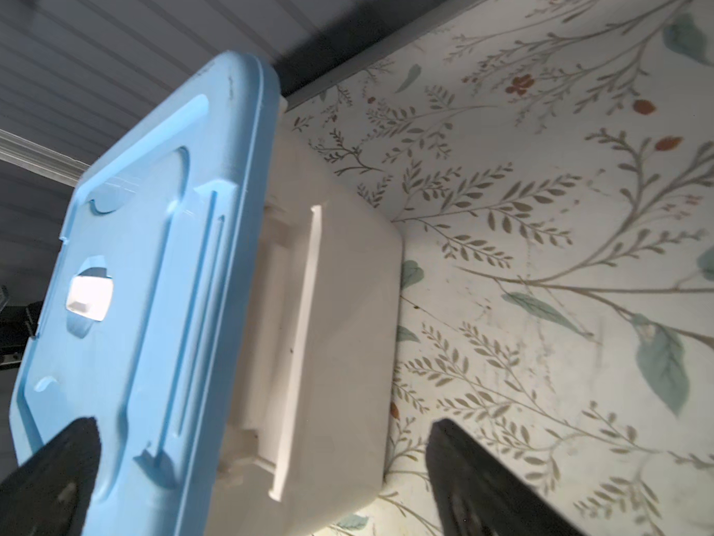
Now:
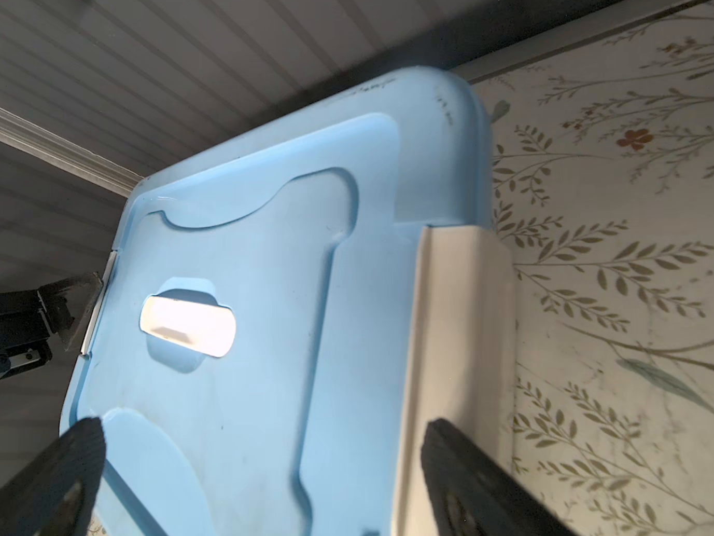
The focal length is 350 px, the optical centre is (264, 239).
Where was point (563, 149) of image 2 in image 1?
[462, 103]
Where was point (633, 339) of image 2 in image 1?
[515, 273]
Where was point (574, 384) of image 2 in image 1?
[467, 323]
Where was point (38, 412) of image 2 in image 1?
hidden
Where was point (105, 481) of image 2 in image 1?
[29, 439]
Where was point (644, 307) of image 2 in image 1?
[524, 242]
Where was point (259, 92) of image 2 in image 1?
hidden
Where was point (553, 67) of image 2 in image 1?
[455, 26]
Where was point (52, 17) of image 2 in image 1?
[6, 26]
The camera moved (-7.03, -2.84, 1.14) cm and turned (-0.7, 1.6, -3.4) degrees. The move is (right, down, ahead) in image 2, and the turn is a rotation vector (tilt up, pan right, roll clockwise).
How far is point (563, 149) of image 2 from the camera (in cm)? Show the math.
Match in image 1: (462, 103)
Lens distortion: small, but non-square pixels can throw off triangulation
Depth by eye ≈ 25.3 cm
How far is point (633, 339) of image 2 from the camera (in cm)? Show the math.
Match in image 1: (515, 273)
Lens distortion: small
Corrected for the turn = (515, 273) rotated by (0.7, -1.6, 3.4) degrees = (498, 282)
Shift in x = 498 - 633 = -135 px
Pixels from centre = 498 - 264 = 234 px
Depth = (focal length × move right - pixels from centre × move ahead) / shift = (350 × (-7.03) - 234 × 1.14) / (-135) = (-2460.5 - 266.76) / (-135) = -2727.26 / (-135) = 20.2 cm
